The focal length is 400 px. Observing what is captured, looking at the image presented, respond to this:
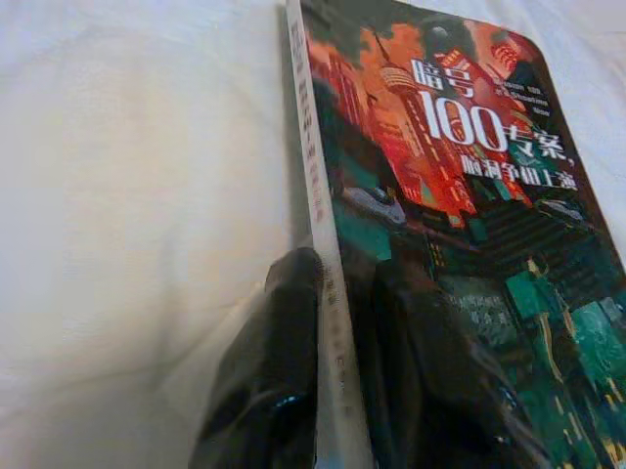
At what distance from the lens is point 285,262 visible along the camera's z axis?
0.327 ft

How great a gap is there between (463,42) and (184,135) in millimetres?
132

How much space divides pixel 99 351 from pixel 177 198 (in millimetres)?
46

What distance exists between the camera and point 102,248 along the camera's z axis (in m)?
0.106

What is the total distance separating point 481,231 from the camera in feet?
0.445

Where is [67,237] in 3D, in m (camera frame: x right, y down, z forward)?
(-0.066, 0.000, 0.104)

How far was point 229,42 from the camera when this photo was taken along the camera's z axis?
0.480ft

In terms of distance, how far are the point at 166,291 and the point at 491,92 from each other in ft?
0.505

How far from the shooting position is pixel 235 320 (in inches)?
4.26

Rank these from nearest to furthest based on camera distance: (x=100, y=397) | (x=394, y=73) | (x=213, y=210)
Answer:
(x=100, y=397), (x=213, y=210), (x=394, y=73)

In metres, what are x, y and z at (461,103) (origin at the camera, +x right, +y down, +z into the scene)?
(0.060, -0.054, 0.161)

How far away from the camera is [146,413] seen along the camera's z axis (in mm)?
96

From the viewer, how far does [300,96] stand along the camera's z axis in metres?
0.138

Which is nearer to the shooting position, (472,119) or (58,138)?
(58,138)

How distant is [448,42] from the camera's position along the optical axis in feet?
0.570

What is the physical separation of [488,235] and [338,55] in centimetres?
8.5

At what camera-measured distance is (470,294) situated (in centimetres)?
12.3

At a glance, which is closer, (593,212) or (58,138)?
(58,138)

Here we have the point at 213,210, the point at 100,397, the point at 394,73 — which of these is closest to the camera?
the point at 100,397

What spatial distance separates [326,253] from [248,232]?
2.5cm

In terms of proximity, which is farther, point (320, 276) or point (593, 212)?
point (593, 212)

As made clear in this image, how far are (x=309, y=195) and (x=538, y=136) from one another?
0.372 ft

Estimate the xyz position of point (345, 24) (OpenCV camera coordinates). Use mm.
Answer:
(12, -83, 155)
